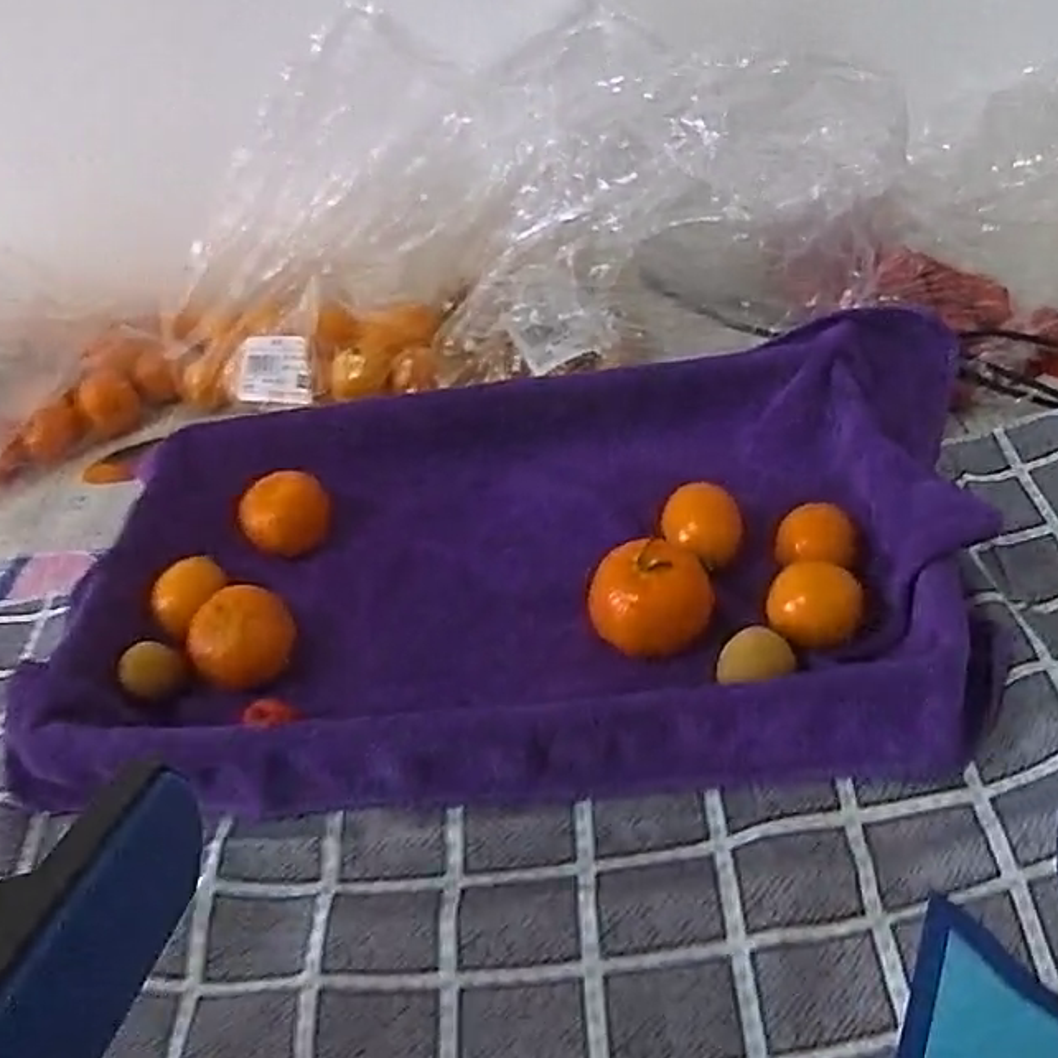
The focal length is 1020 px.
**Question:** Which one would leave less free room on a small plate if set down on it, the orange fruit at pixel x=653, y=592 or the purple towel-lined tray at pixel x=450, y=673?
A: the purple towel-lined tray
B: the orange fruit
**Answer:** A

**Question:** Which one would leave more free room on a small plate if set down on it, the purple towel-lined tray at pixel x=450, y=673 or the orange fruit at pixel x=653, y=592?
A: the purple towel-lined tray
B: the orange fruit
**Answer:** B

